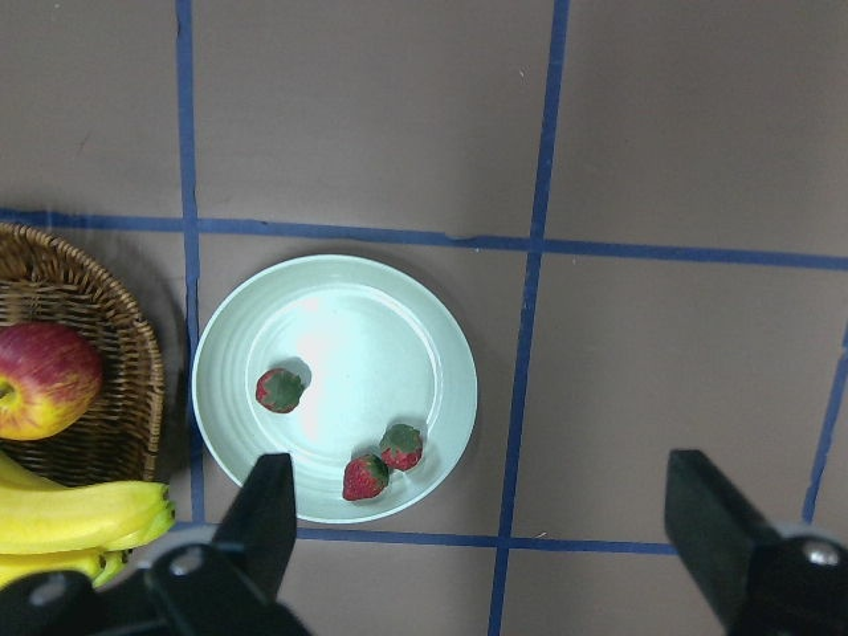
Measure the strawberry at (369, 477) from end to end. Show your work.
Physical span ~ 3.1 cm
Edge pixels: (343, 477), (387, 477)
Apparent span = 387 - 343 = 44 px
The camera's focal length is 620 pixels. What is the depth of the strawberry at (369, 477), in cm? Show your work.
Distance from the camera = focal length * physical span / apparent span = 620 * 3.1 / 44 = 43.7 cm
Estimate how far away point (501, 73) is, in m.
0.405
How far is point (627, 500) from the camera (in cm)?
48.1
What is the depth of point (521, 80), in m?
0.406
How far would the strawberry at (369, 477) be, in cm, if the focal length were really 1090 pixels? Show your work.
Distance from the camera = focal length * physical span / apparent span = 1090 * 3.1 / 44 = 76.8 cm
